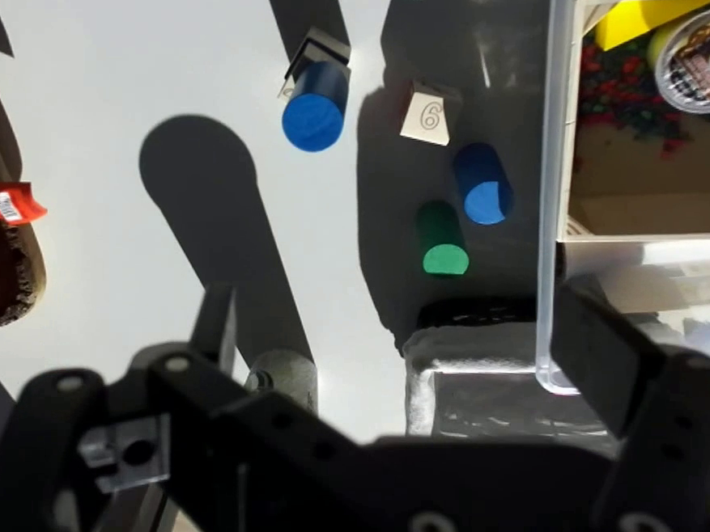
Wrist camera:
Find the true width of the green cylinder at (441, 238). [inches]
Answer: approx. 1.1 inches
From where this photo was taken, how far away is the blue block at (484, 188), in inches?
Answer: approx. 13.7 inches
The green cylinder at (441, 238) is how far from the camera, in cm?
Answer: approx. 37.9 centimetres
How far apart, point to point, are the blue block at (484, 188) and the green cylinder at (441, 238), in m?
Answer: approx. 0.046 metres
